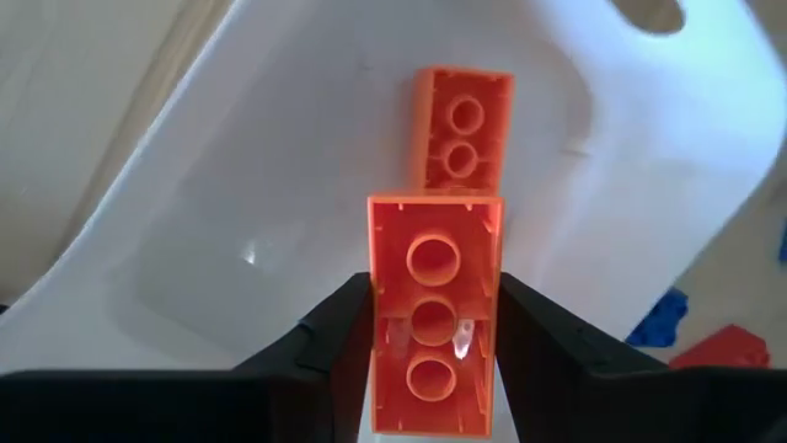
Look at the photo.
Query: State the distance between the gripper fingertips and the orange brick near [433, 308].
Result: 1.0 centimetres
